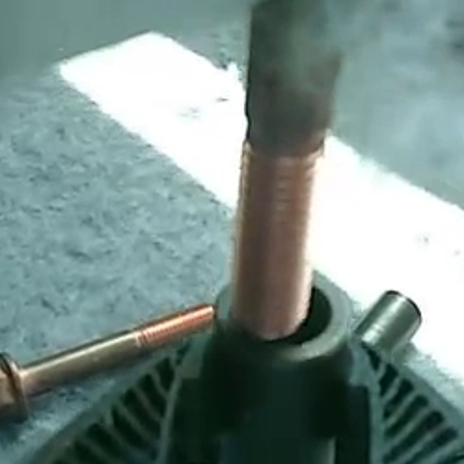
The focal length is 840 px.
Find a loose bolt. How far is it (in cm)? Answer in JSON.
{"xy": [88, 358], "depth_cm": 25.2}
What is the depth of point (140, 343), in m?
0.26
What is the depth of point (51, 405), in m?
0.25
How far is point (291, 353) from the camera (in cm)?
11.3
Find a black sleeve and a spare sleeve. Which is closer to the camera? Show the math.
Black sleeve: pixel (271, 405), depth: about 11.5 cm
Spare sleeve: pixel (388, 317), depth: about 27.1 cm
Comparison: 11.5 < 27.1
Closer: black sleeve
